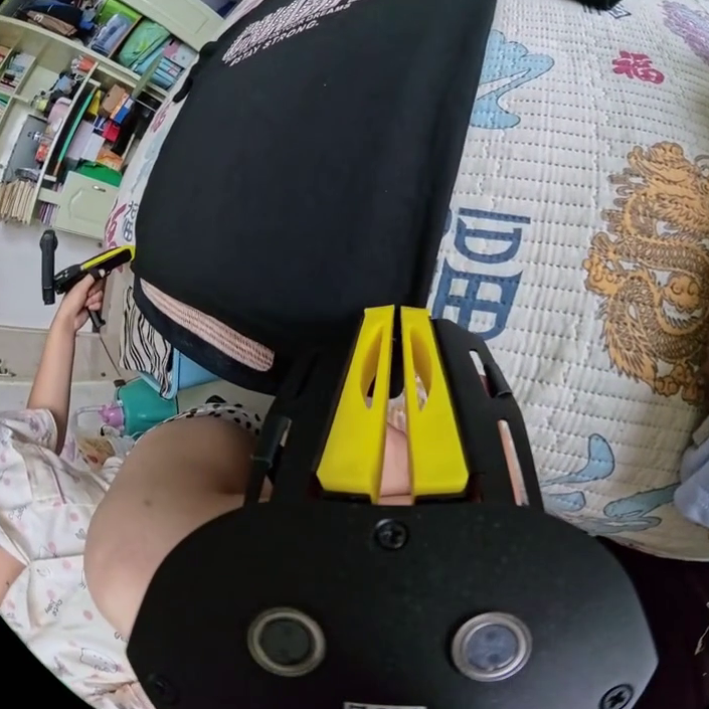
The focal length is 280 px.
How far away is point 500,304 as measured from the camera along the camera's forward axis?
294mm

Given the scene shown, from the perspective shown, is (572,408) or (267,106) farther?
(267,106)

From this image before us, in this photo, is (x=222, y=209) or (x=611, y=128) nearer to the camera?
(x=611, y=128)

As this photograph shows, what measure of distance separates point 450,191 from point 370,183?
106 millimetres

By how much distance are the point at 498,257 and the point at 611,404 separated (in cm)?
21.8

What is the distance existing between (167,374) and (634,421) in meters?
1.940

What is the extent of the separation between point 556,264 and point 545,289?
32mm

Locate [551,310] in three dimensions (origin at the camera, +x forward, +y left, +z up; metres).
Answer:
(0.263, -0.219, 0.045)

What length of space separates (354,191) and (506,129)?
0.746 feet

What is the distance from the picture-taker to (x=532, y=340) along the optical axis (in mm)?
278

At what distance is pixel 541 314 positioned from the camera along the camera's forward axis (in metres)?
0.270

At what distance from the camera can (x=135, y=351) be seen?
1.618 meters

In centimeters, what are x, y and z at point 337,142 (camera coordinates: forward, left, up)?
(34.4, 3.4, 30.9)

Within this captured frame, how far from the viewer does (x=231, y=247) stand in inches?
17.77

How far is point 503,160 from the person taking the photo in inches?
10.62

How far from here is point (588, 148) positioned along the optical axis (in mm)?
212

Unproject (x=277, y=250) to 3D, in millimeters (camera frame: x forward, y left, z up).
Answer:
(404, 120, 154)

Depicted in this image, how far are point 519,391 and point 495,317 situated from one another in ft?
0.298

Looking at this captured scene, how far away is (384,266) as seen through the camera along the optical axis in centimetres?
33.6

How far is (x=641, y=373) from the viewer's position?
0.208 meters
